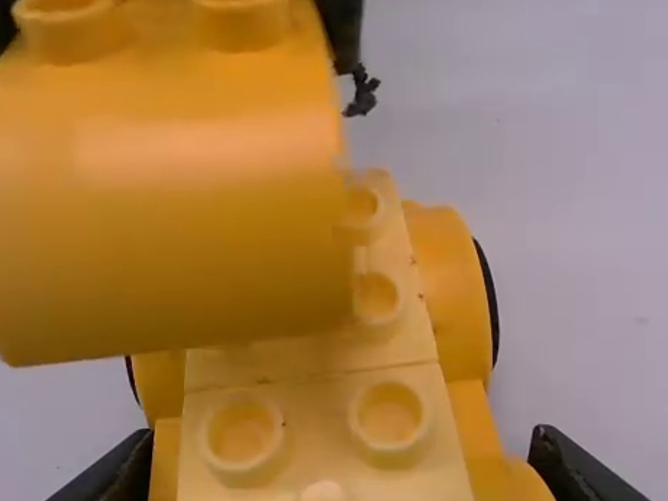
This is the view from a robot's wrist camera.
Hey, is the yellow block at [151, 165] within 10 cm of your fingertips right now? Yes
